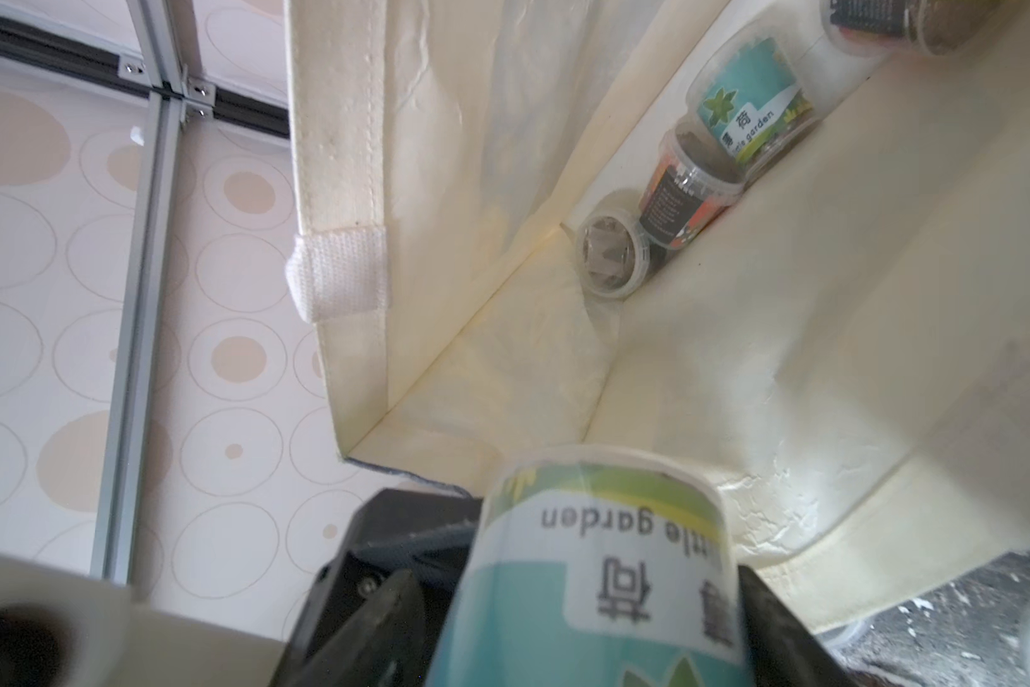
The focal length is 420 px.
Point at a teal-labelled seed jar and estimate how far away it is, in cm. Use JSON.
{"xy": [594, 633], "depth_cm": 6.2}
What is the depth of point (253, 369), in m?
0.57
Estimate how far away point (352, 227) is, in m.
0.16
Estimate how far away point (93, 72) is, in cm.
50.7
